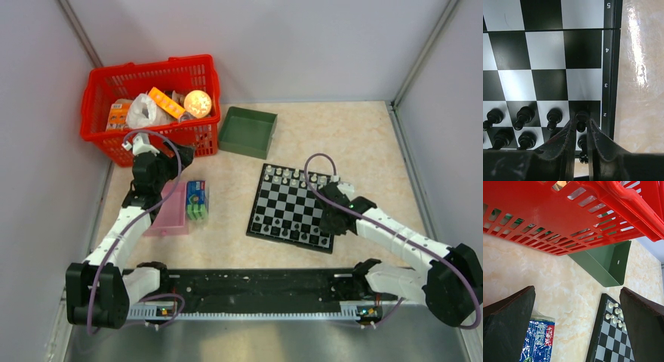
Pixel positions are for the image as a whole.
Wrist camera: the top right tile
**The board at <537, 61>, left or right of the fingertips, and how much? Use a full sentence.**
Measured sideways from the fingers, the position of the board at <537, 61> is 3.9 cm to the left.

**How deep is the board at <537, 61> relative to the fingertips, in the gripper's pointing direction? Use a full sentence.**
For the fingertips to be even with the board at <537, 61>, the arm must advance 3.5 cm.

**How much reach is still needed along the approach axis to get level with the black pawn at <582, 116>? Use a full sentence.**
The approach-axis offset between the TCP and the black pawn at <582, 116> is 0.7 cm.

